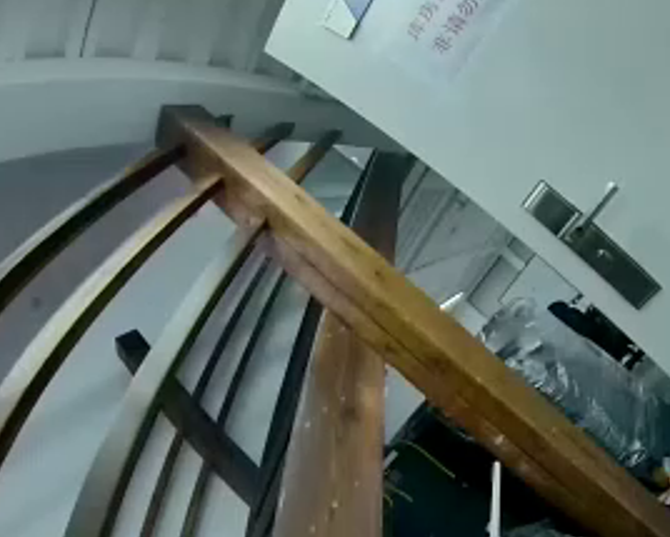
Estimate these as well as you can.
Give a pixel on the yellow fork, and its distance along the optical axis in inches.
Not in frame
What is the Euclidean distance between the lock plate near (591, 251) and the spot at (651, 208) in inches? Just the number.
6.0
Which lies at a shorter distance from the camera: the spot at (258, 405) or the spot at (226, 283)?
spot at (226, 283)
